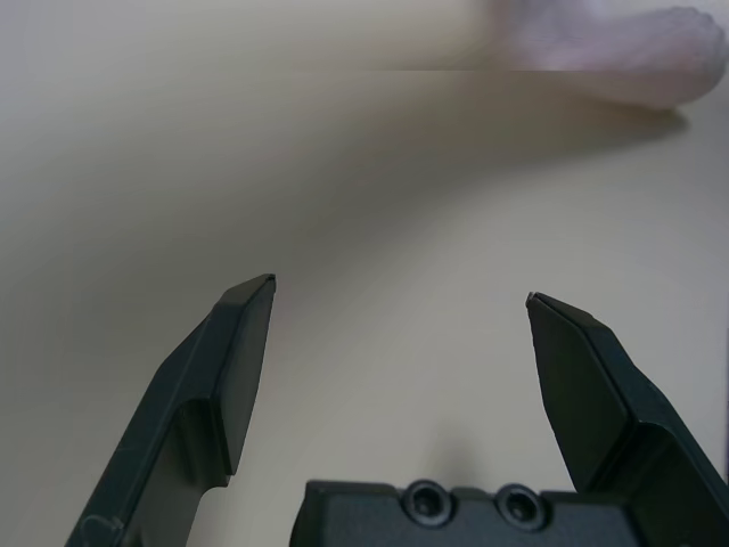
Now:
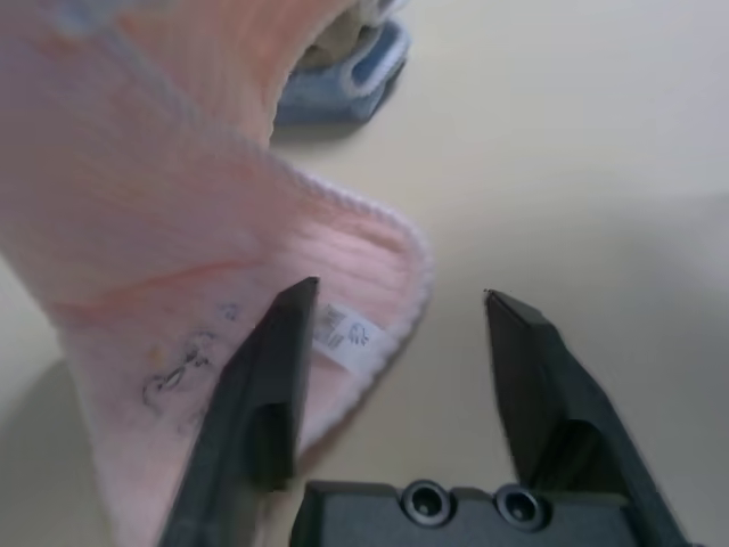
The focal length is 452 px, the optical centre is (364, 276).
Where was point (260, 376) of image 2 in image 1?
on the gripper
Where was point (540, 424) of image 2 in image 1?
on the gripper
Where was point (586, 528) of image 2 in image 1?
on the gripper
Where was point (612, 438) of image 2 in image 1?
on the gripper
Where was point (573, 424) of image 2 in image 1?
on the gripper
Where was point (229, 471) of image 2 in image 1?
on the gripper
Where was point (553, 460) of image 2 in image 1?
on the gripper
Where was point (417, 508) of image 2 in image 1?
on the gripper
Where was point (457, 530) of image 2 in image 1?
on the gripper
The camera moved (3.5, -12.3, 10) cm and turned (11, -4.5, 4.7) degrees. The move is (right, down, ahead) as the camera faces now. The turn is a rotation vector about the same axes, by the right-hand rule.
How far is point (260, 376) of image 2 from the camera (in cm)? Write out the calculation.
In image 1: it moves with the camera, so can't triangulate
Estimated depth ~ 8.4 cm
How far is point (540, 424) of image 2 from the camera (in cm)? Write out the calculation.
In image 1: it moves with the camera, so can't triangulate
Estimated depth ~ 8.8 cm
